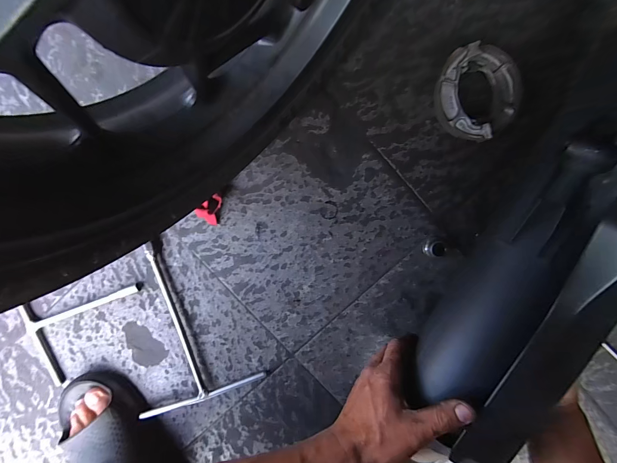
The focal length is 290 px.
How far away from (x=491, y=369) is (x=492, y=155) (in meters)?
0.292

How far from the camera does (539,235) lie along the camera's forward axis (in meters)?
0.263

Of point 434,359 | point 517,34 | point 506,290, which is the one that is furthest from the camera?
point 517,34

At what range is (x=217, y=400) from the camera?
17.60 inches

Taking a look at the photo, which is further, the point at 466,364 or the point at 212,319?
the point at 212,319

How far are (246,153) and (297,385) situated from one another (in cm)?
35.6

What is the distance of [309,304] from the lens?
17.06 inches

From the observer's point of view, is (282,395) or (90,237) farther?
(282,395)

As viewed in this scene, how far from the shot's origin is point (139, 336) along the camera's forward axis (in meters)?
0.436

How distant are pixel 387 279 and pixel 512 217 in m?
0.188

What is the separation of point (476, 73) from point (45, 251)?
50.3 centimetres

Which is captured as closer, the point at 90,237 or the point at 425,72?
the point at 90,237

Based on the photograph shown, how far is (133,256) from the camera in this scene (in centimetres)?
42.5

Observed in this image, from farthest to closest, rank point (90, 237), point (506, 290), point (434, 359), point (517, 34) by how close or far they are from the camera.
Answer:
point (517, 34)
point (434, 359)
point (506, 290)
point (90, 237)

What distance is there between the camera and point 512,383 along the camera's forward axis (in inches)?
10.77

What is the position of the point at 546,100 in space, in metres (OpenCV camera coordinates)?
(0.322, -0.177, 0.387)

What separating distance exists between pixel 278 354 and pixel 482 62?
19.97 inches

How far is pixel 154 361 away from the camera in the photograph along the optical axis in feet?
1.441

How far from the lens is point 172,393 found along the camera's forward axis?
1.458 feet

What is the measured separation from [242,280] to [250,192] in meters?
0.133

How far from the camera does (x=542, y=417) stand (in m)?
0.262

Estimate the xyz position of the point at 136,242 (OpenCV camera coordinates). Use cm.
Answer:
(-14.3, 0.9, 23.7)

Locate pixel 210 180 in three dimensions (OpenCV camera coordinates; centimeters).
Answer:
(-9.9, -5.1, 28.9)
